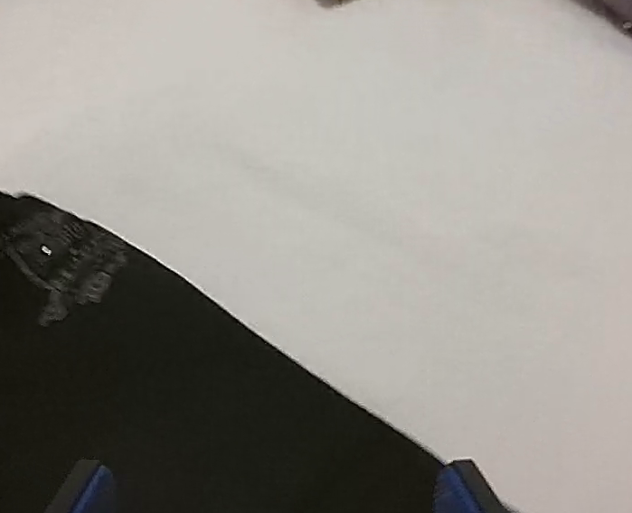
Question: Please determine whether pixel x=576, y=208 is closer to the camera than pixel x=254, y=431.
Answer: no

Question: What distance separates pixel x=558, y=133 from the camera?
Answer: 41.5 cm

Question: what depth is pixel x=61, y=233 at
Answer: 33.4 cm

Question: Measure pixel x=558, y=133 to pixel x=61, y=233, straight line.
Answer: 37.9 cm

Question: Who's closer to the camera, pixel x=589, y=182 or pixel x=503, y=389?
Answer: pixel x=503, y=389

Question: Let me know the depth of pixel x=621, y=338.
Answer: 28.0 cm

